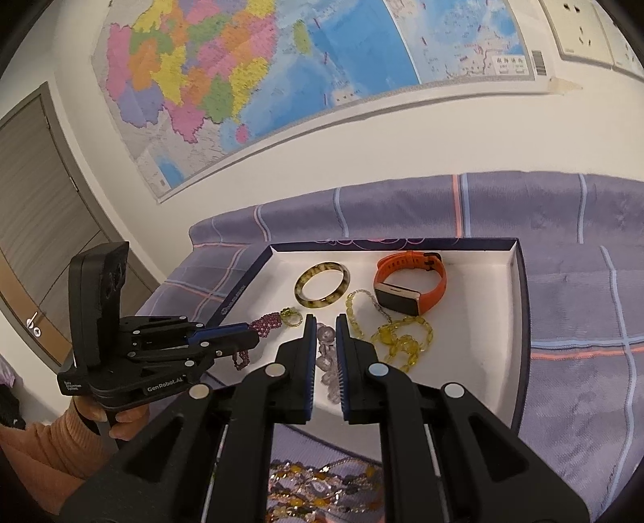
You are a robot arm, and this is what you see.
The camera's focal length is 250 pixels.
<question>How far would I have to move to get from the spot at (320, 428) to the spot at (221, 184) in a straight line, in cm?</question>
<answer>Estimated: 47.1 centimeters.</answer>
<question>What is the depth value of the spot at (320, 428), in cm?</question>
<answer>Roughly 15.3 centimeters from the viewpoint.</answer>
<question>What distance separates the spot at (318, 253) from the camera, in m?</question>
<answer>0.299 meters from the camera.</answer>
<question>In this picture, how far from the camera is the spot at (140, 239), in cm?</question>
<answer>The camera is 110.4 centimeters from the spot at (140, 239).</answer>
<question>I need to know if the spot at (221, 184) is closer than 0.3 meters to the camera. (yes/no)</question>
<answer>No.</answer>
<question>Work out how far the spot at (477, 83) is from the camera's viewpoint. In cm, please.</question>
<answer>Estimated at 17.0 centimeters.</answer>
